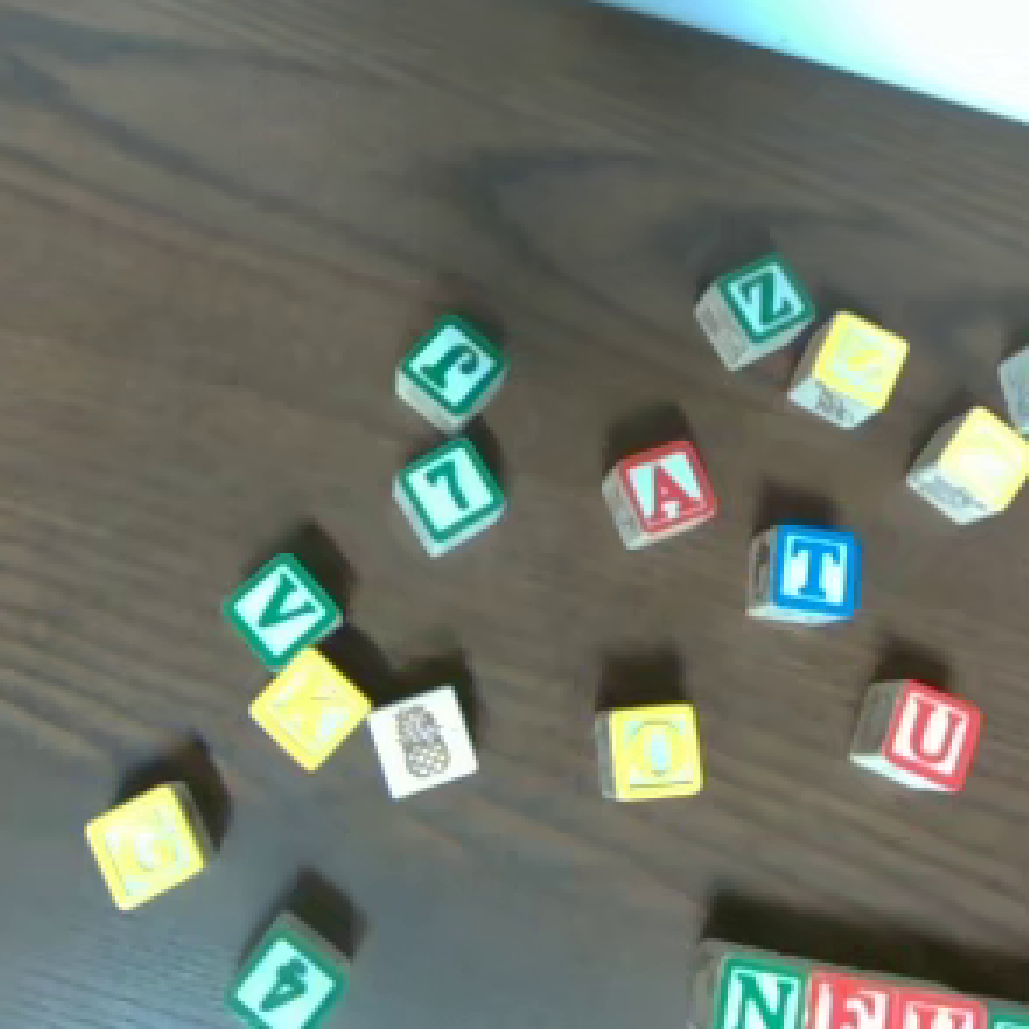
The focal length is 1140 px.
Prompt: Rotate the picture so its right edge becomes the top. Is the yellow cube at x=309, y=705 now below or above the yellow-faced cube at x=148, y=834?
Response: above

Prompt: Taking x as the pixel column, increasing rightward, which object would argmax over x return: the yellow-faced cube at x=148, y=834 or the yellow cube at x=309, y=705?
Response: the yellow cube

